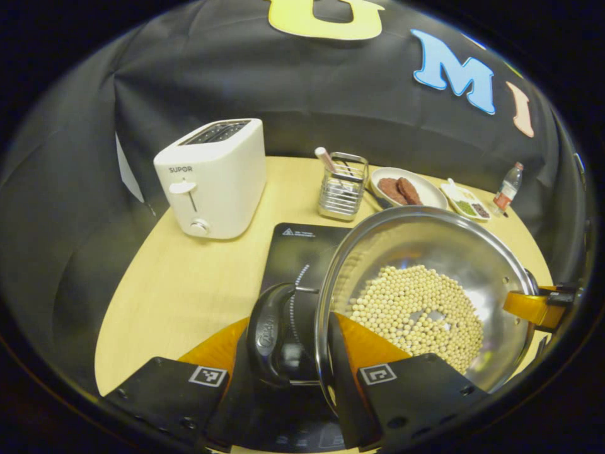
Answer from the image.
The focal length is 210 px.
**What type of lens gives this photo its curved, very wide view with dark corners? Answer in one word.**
Fisheye

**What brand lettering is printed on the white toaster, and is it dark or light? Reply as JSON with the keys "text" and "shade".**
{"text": "SUPOR", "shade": "dark"}

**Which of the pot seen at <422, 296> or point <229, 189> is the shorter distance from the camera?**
The pot seen at <422, 296>.

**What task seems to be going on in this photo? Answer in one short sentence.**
A gripper is holding the handle of a metal pan containing small pale round beans.

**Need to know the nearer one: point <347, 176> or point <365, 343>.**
Point <365, 343>.

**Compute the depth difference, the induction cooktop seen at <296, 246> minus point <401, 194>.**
-0.185 metres.

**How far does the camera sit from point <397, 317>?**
0.186 metres.

